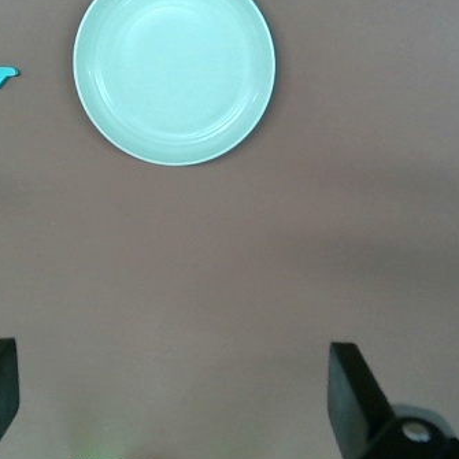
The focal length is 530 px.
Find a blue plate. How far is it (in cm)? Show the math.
Pixel: (174, 63)
Edges: (74, 64), (274, 64)
Size in the image = 274 - 74 = 200 px
True size ≈ 19.8 cm
Distance from the camera = focal length · true size / size in the image = 530 · 19.8 / 200 = 52.5 cm
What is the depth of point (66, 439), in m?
0.67
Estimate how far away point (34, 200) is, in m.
0.59
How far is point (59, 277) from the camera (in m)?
0.61
